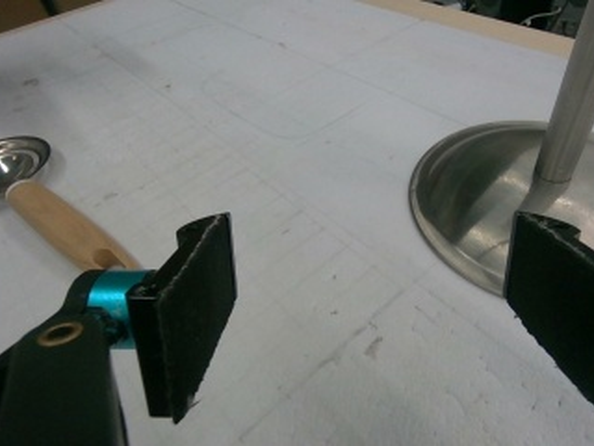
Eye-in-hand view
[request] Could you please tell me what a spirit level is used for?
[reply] A spirit level is used to check whether a surface is perfectly horizontal or vertical.
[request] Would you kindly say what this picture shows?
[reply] It shows a gripper's black fingers above a worn white surface, with a wooden-handled metal utensil on the left and a round metal piece with an upright rod on the right.
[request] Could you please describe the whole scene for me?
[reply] Two black gripper fingers reach in from the left and right over a scuffed white surface, and the left one has a bright teal fitting. On the left lies a utensil with a shiny metal bowl and a wooden handle. On the right is a round metal object with a metal rod rising from it.
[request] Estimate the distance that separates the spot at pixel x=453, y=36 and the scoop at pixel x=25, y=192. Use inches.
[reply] 14.4 in
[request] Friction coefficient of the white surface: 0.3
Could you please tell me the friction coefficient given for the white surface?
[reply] It is 0.3.
